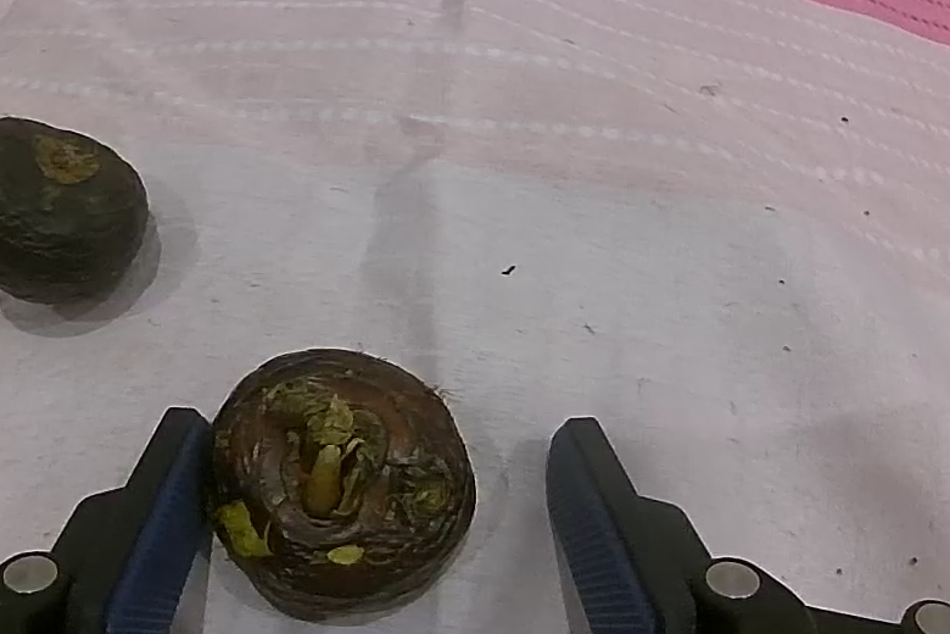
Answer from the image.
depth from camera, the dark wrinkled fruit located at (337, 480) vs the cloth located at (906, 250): closer
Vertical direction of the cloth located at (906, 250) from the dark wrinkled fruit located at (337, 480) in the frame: up
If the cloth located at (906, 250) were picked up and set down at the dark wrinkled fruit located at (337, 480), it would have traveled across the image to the left.
